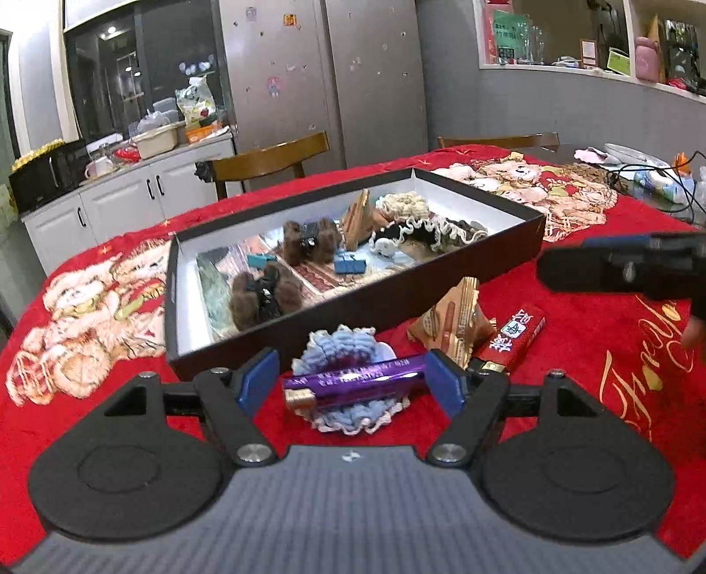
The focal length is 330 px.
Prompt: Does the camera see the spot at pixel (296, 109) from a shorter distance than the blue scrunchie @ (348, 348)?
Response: nope

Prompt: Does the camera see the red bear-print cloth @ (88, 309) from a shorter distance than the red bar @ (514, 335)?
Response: nope

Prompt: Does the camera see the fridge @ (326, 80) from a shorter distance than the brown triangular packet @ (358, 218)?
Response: nope

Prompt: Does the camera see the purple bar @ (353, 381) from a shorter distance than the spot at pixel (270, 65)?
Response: yep

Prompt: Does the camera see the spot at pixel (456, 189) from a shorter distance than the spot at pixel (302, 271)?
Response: nope

